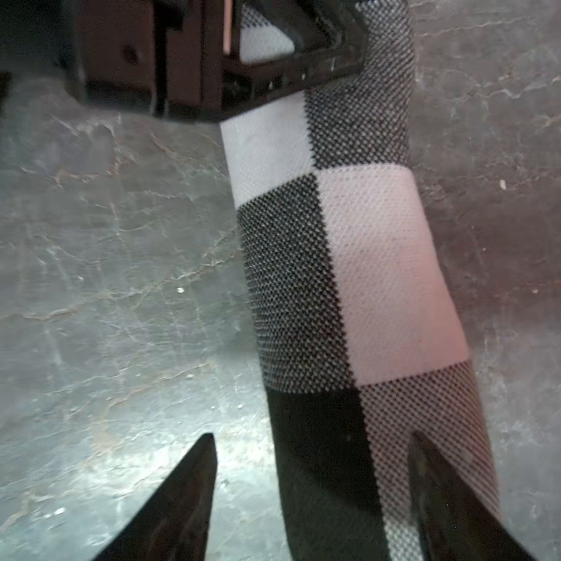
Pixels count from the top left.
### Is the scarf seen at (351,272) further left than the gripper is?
No

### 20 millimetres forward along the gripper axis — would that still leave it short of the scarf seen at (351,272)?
Yes

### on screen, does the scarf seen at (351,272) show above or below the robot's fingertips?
Above

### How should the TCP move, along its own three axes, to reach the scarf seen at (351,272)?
15 millimetres to the right, 37 millimetres up, 43 millimetres forward

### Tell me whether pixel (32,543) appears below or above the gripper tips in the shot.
Below

